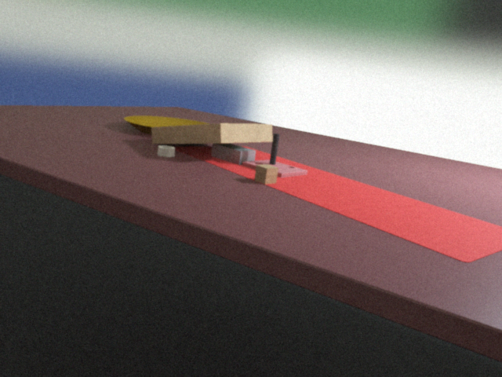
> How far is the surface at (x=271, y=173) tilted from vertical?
roughly 0 degrees
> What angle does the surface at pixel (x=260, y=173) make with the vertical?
roughly 0 degrees
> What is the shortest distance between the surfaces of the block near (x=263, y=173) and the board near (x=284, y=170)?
roughly 4.3cm
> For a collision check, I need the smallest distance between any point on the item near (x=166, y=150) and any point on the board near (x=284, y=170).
roughly 14.0cm
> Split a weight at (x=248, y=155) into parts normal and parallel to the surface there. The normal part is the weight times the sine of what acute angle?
roughly 0 degrees
